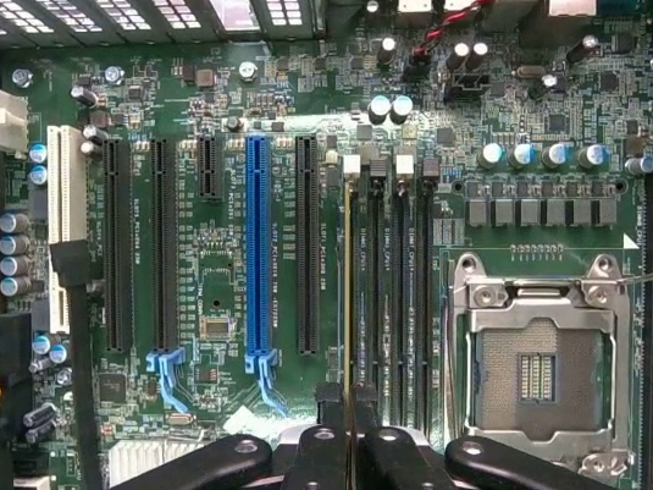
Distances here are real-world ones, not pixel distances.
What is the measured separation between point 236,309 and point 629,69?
0.627 ft

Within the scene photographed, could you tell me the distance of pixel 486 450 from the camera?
0.331ft

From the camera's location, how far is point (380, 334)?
20.0cm

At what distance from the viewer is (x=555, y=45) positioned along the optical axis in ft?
0.644

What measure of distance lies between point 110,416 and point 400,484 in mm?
166

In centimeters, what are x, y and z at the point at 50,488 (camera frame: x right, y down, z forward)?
(-12.4, 10.9, 20.9)

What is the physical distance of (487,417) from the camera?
0.199 metres

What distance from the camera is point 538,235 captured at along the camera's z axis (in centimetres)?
20.0

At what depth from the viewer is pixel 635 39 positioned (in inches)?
7.82

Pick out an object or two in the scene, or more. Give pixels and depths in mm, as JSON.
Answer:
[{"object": "ram", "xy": [348, 303], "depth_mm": 197}, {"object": "CPU socket", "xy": [537, 364], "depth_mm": 199}]

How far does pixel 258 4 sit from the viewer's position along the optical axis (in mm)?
173

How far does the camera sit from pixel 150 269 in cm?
20.6

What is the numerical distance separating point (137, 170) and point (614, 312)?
0.208 meters

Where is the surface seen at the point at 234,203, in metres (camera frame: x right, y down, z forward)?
(-0.039, -0.018, 0.204)

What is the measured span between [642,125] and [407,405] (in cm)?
15.1
